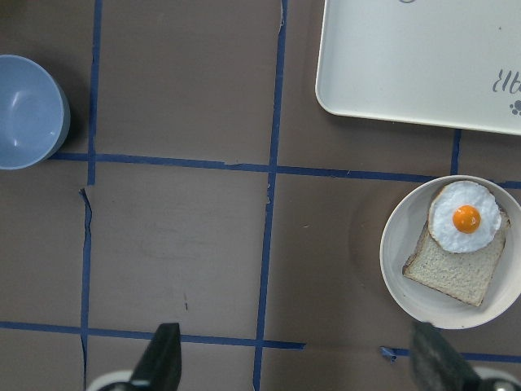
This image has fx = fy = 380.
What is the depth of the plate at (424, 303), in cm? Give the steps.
Real span ≈ 19.8 cm
Edge pixels: (450, 176), (450, 328)
Span in the image = 328 − 176 = 152 px
Distance from the camera = focal length × real span / span in the image = 380 × 19.8 / 152 = 49.5 cm
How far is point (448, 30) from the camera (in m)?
0.488
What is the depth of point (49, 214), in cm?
50.9
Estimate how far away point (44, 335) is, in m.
0.519
